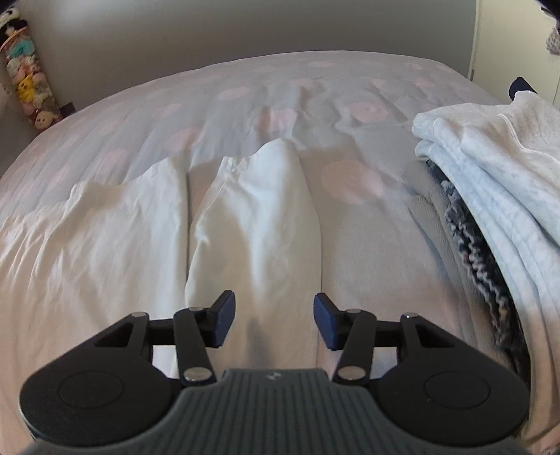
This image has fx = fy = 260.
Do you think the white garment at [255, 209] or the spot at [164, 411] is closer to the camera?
The spot at [164, 411]
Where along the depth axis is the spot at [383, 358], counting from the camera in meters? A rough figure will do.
0.15 m
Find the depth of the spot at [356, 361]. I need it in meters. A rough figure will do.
0.06 m
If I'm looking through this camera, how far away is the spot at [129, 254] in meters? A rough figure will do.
0.26 m
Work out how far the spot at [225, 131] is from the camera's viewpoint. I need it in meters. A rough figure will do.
0.38 m
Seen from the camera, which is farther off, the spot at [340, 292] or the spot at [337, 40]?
The spot at [337, 40]
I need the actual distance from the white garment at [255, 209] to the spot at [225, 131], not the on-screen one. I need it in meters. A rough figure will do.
0.19 m
